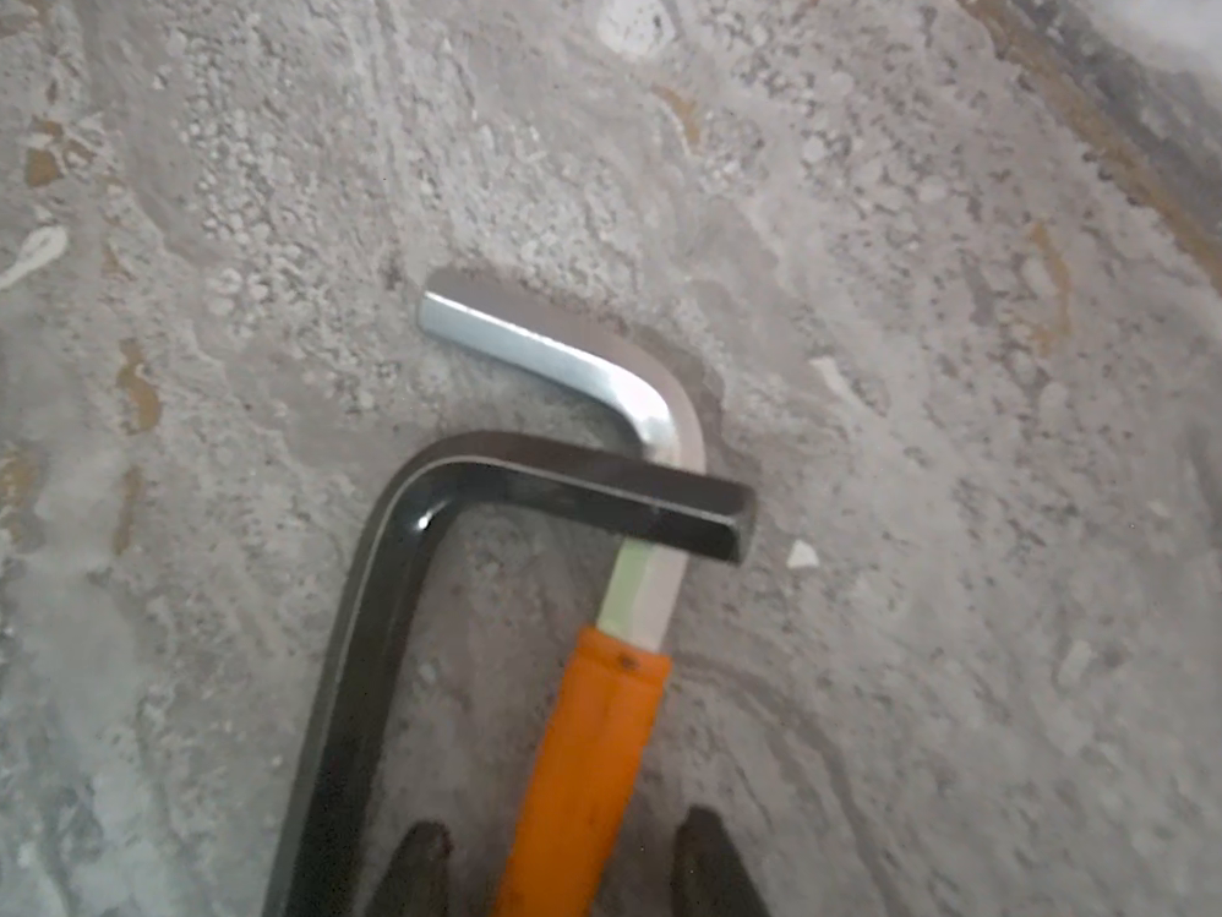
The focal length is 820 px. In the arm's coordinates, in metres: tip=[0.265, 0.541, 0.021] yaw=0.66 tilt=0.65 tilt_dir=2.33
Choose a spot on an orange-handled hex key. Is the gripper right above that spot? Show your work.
Orange-handled hex key: pixel (611, 696)
Going straight down, the gripper lands at: (537, 865)
Gap right in the picture ≈ 0.008 m
Gap up in the picture ≈ 0.019 m
Picture right, in the arm's axes = (cos(yaw), sin(yaw)) = (cos(0.66), sin(0.66)) = (0.790, 0.613)
Picture up, in the arm's axes = (-sin(yaw), cos(yaw)) = (-0.613, 0.790)
Move = gap right · picture right + gap up · picture up = 0.008 · (0.790, 0.613) + 0.019 · (-0.613, 0.790) = (-0.005, 0.020) m
Target = tip + move = (0.265, 0.541) + (-0.005, 0.020) = (0.260, 0.561) m
Distance to move = √((-0.005)² + 0.020²) = 0.021 m
Lined up (within 0.02 m)? 0.021 ≥ 0.02, so no
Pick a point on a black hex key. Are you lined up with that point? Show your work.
Black hex key: pixel (369, 631)
Going straight down, the gripper lands at: (537, 865)
Gap right in the picture ≈ -0.022 m
Gap up in the picture ≈ 0.024 m
Picture right, in the arm's axes = (cos(yaw), sin(yaw)) = (cos(0.66), sin(0.66)) = (0.790, 0.613)
Picture up, in the arm's axes = (-sin(yaw), cos(yaw)) = (-0.613, 0.790)
Move = gap right · picture right + gap up · picture up = -0.022 · (0.790, 0.613) + 0.024 · (-0.613, 0.790) = (-0.032, 0.005) m
Target = tip + move = (0.265, 0.541) + (-0.032, 0.005) = (0.233, 0.546) m
Distance to move = √((-0.032)² + 0.005²) = 0.032 m
Lined up (within 0.02 m)? 0.032 ≥ 0.02, so no
